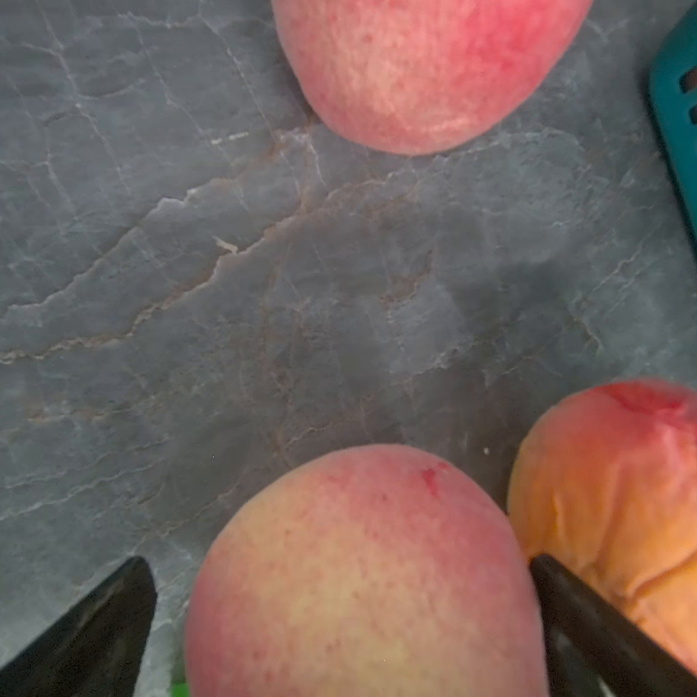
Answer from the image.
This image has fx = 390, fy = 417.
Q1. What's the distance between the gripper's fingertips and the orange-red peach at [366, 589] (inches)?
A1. about 1.3 in

